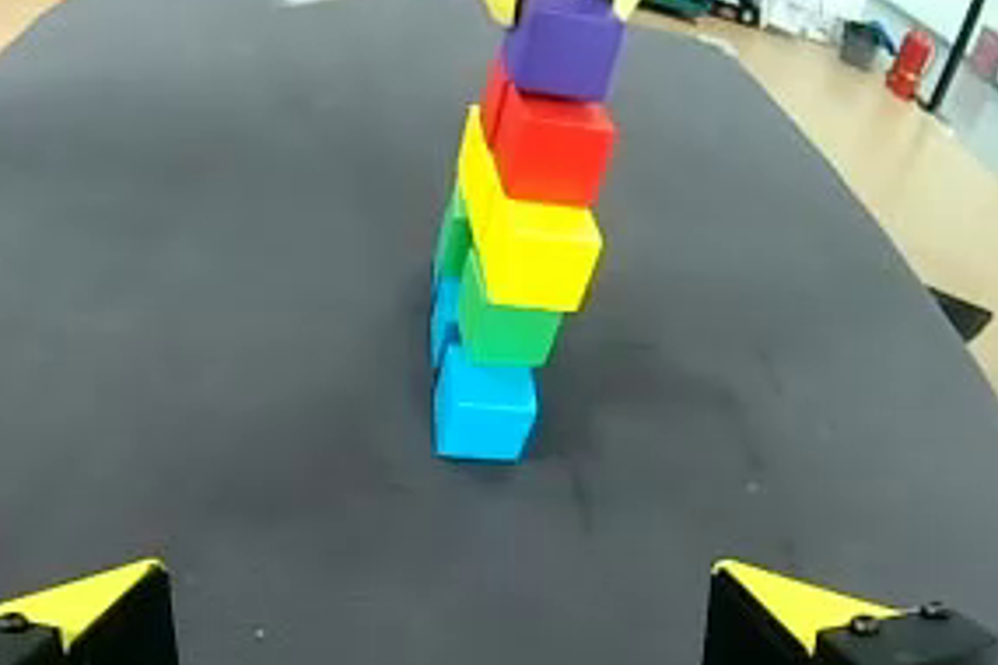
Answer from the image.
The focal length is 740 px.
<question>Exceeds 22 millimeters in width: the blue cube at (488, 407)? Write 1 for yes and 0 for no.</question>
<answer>1</answer>
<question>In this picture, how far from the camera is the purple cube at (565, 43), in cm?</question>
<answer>22.2</answer>
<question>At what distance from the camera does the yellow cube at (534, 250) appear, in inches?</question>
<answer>9.1</answer>
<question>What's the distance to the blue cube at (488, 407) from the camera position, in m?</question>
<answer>0.252</answer>
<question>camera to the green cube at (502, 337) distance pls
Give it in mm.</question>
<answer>254</answer>
